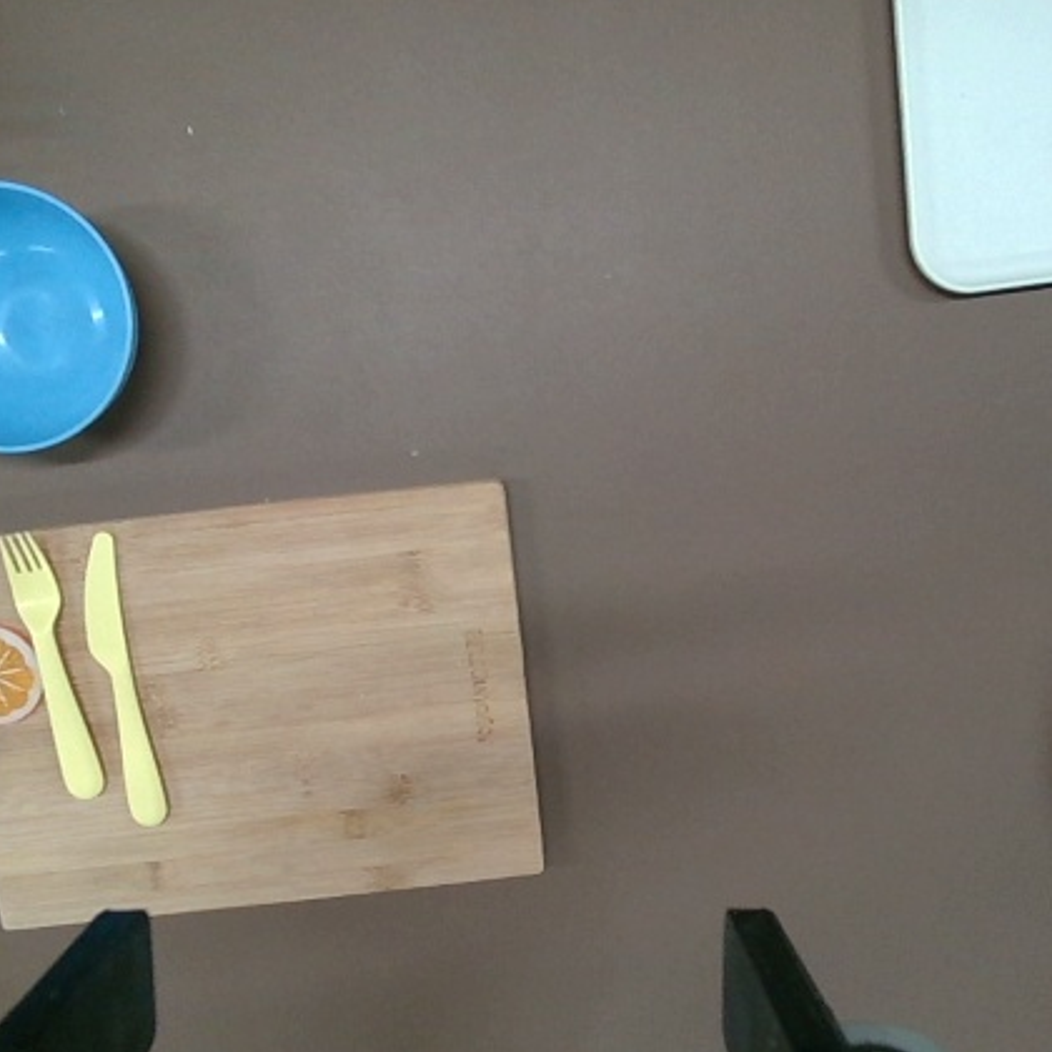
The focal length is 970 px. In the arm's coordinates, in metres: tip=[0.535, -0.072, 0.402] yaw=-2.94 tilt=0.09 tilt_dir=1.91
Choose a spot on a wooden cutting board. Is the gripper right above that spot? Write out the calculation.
Wooden cutting board: at (329, 642)
Where the gripper would land: (474, 548)
Gap right in the image ~ -0.085 m
Gap up in the image ~ -0.052 m
Image right, in the arm's axes = (cos(yaw), sin(yaw)) = (cos(-2.94), sin(-2.94)) = (-0.980, -0.200)
Image up, in the arm's axes = (-sin(yaw), cos(yaw)) = (0.200, -0.980)
Move = gap right * image right + gap up * image up = -0.085 * (-0.980, -0.200) + (-0.052) * (0.200, -0.980) = (0.073, 0.068) m
Goal = tip + move = (0.535, -0.072) + (0.073, 0.068) = (0.608, -0.004) m
Distance to move = sqrt(0.073**2 + 0.068**2) = 0.100 m
Lined up (within 0.02 m)? 0.100 >= 0.02, so no
